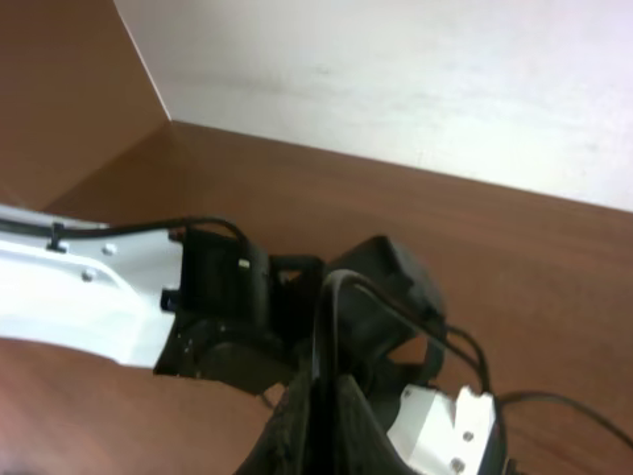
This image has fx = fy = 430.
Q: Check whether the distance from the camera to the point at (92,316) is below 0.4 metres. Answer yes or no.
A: yes
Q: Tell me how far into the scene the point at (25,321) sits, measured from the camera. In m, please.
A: 0.196 metres
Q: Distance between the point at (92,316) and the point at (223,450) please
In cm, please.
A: 34.9 centimetres
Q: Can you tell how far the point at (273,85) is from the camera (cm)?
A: 87.3 centimetres
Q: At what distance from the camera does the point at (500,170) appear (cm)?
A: 71.7 centimetres
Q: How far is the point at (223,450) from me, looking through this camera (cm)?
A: 48.6 centimetres
